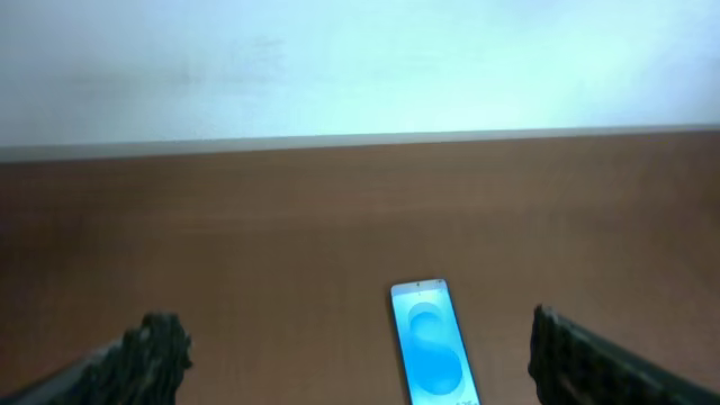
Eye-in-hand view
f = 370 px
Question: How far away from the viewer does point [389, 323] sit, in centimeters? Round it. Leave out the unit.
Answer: 45

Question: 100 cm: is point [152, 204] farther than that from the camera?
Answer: No.

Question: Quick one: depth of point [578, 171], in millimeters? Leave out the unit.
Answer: 592

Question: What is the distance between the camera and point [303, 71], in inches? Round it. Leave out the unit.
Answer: 19

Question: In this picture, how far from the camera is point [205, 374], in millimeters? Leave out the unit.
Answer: 408

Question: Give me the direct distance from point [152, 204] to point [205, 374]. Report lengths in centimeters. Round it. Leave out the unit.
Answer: 26

